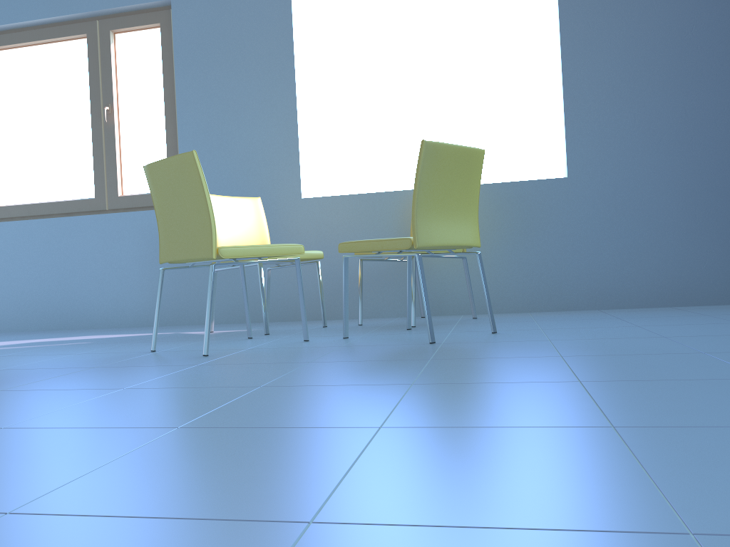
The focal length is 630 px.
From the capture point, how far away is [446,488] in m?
0.71

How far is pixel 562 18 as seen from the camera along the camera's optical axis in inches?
132

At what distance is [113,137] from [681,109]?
3.28 m

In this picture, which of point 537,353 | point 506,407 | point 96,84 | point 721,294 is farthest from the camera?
point 96,84

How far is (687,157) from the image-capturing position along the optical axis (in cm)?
324

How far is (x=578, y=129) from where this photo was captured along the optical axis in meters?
3.35

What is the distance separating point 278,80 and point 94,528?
3.35m

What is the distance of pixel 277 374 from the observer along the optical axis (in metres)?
1.63

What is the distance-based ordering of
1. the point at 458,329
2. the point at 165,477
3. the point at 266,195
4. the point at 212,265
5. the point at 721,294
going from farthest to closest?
the point at 266,195 > the point at 721,294 > the point at 458,329 > the point at 212,265 > the point at 165,477

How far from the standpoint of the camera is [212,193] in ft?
12.4

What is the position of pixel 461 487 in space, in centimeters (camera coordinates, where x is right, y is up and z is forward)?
(11, -24, 71)

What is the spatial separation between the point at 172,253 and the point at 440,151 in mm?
1037

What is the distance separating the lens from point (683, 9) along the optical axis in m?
3.24

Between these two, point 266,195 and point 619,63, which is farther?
point 266,195

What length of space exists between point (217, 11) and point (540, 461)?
11.9 feet

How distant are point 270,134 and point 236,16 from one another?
29.1 inches

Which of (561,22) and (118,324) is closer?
(561,22)

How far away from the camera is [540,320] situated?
9.36 feet

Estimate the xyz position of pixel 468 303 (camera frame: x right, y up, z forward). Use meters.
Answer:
(0.57, -0.16, 3.47)

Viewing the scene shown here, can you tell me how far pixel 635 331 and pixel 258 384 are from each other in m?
1.40

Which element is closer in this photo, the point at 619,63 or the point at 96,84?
the point at 619,63

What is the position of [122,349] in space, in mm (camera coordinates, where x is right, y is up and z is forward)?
(-971, -304, 2536)

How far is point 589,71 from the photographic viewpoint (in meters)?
3.33
